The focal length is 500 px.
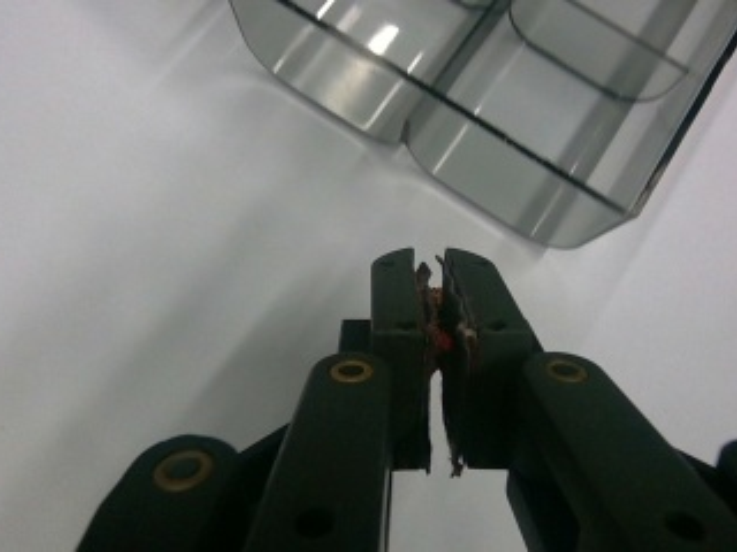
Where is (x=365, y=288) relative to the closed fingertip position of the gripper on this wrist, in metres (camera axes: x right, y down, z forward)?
(-0.014, -0.003, 0.043)

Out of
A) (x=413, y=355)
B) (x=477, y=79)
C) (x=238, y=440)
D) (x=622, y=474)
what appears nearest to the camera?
(x=622, y=474)

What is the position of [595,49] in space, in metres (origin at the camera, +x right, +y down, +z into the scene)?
(0.079, -0.079, 0.171)

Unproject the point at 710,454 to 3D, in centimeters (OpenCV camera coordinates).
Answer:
(10.4, 5.4, 14.8)

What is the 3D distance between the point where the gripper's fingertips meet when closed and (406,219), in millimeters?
54

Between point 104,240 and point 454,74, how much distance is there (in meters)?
0.126

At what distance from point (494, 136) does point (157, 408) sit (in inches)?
4.76

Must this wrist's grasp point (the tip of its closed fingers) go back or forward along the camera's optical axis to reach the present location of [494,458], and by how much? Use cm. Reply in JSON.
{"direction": "back", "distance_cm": 3.5}

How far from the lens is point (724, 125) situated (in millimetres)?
169

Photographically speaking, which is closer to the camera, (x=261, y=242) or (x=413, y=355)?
(x=413, y=355)

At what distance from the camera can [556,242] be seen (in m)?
0.148

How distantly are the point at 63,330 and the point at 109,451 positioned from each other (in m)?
0.039

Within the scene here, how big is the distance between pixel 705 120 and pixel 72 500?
0.236 meters

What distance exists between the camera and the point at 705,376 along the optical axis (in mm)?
153

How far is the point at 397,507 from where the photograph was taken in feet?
0.471

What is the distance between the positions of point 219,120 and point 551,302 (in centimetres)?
12.3

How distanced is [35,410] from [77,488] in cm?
2.6

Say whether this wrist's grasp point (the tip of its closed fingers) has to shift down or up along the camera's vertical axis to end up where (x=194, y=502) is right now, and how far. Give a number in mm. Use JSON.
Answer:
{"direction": "down", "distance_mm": 17}

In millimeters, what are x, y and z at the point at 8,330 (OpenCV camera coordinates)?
(-109, 16, 152)

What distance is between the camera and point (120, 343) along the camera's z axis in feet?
0.497

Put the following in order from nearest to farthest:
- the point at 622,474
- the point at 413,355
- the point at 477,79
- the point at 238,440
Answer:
1. the point at 622,474
2. the point at 413,355
3. the point at 238,440
4. the point at 477,79

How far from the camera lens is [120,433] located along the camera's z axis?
0.482ft

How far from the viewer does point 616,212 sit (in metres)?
0.114

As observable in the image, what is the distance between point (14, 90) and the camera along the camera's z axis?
166 millimetres

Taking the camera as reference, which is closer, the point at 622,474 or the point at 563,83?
the point at 622,474

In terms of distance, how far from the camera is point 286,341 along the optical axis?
152 millimetres
